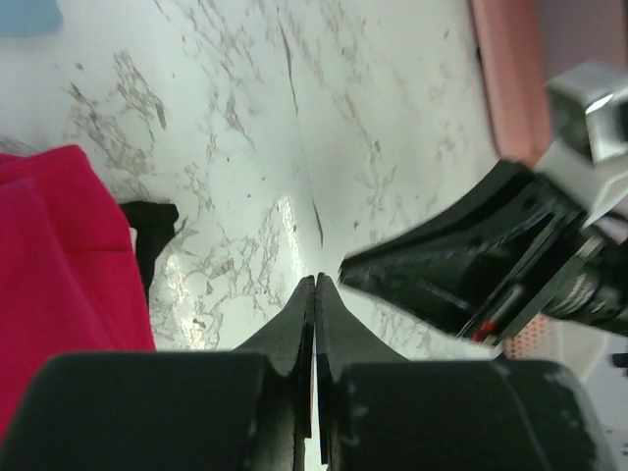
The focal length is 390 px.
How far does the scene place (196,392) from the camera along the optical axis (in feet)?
0.106

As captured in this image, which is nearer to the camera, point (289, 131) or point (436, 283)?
point (436, 283)

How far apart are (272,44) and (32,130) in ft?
0.714

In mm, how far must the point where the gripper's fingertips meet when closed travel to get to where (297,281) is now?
246

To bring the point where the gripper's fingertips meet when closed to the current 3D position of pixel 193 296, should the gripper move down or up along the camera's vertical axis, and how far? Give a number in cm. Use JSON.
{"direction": "down", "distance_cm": 3.2}

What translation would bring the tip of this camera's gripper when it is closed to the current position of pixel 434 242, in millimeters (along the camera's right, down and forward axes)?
(69, -15, 77)

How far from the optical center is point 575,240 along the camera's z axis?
0.612 feet

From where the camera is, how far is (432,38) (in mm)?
527

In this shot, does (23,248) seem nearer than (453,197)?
Yes

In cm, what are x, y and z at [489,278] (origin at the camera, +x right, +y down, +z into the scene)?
(9.3, 2.3, 21.1)

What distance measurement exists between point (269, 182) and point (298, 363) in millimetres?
310

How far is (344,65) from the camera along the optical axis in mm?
427

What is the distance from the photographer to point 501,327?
0.717 ft

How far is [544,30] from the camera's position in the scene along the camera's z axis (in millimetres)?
676

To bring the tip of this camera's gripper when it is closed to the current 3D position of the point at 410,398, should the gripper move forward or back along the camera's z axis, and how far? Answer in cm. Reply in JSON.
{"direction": "back", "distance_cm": 11.7}

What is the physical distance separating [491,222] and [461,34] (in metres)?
0.483

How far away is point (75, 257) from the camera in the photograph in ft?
0.700

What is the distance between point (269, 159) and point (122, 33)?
0.152 metres

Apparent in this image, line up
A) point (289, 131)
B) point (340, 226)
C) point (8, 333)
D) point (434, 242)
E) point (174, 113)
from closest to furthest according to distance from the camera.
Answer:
point (8, 333) → point (434, 242) → point (174, 113) → point (289, 131) → point (340, 226)

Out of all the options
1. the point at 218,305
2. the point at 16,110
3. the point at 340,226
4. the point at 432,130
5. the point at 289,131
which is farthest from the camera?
the point at 432,130

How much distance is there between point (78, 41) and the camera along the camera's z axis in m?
0.269

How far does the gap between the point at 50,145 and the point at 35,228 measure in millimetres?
99

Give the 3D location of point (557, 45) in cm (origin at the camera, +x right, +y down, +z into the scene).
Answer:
(41.8, -33.6, 66.7)

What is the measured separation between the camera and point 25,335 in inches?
7.03

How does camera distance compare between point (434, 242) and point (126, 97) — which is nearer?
point (434, 242)

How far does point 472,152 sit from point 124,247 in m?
0.527

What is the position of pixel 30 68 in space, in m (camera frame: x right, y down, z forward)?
(-0.192, -0.112, 0.253)
